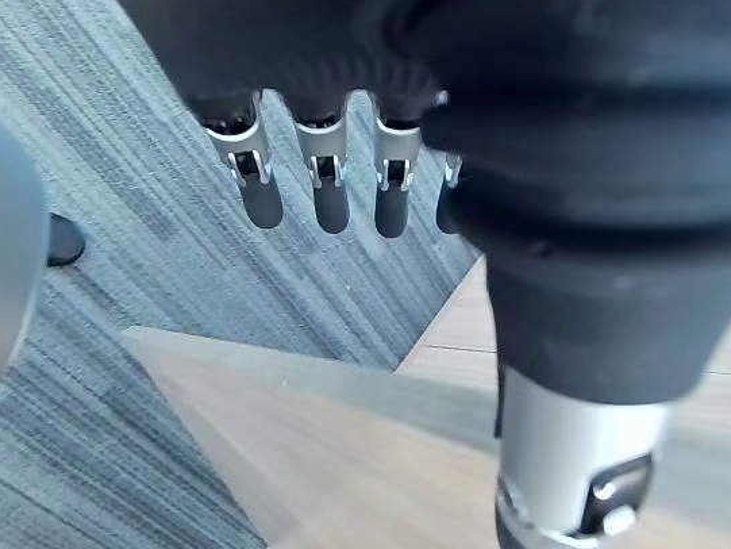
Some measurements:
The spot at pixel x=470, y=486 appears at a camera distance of 11 cm.
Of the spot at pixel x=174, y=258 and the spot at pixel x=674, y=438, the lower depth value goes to the spot at pixel x=674, y=438.
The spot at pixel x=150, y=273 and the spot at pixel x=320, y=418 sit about 52 cm from each other.
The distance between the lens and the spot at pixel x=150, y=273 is 60 cm.
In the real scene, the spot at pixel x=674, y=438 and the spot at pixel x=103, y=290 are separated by 64 cm, point to point.
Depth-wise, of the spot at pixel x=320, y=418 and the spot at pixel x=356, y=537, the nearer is the spot at pixel x=320, y=418.
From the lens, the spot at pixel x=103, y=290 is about 57 cm away.
